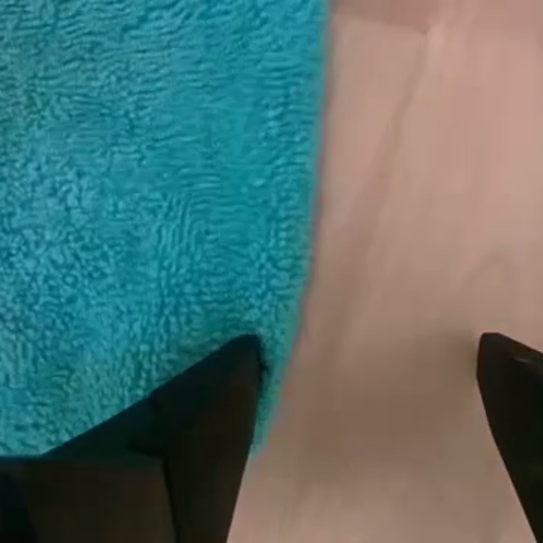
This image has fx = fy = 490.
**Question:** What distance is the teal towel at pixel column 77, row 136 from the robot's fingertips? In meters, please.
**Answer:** The teal towel is 0.087 meters away.

